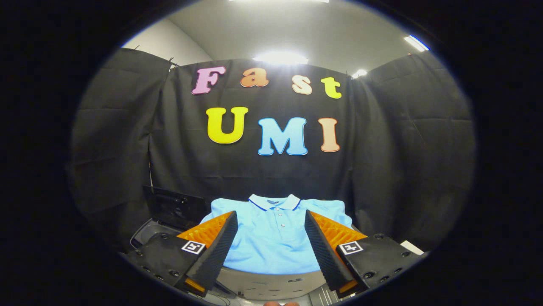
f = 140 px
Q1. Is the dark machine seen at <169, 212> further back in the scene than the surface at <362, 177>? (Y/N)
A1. N

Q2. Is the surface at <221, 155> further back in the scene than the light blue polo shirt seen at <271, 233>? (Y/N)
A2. Y

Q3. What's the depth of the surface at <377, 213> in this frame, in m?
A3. approximately 0.72 m

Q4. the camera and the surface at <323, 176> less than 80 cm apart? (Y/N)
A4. N

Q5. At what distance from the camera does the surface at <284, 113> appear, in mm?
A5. approximately 974 mm

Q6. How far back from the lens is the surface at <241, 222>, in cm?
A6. approximately 28 cm

